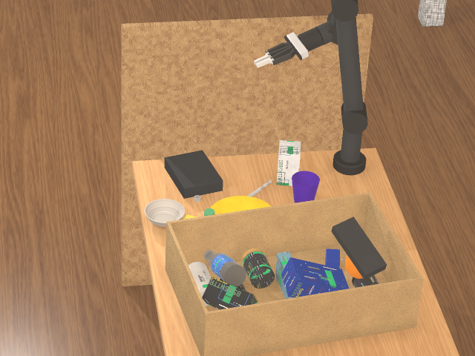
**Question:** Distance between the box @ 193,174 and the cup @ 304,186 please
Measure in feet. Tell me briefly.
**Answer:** About 1.1 ft.

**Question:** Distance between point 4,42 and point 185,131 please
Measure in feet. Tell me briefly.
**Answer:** Approximately 6.2 ft.

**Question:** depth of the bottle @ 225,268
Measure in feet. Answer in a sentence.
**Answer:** The depth is 13.2 ft.

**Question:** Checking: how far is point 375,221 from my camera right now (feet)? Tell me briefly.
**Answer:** 14.2 ft or so.

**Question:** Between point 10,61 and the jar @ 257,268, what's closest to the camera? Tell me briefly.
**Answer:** Looks like the jar @ 257,268.

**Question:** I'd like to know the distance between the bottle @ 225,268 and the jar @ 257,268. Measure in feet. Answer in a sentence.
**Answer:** I get 0.7 ft.

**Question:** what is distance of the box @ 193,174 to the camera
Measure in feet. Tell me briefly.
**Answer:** Estimated at 15.1 ft.

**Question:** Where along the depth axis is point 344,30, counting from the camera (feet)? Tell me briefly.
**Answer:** 14.5 ft or so.

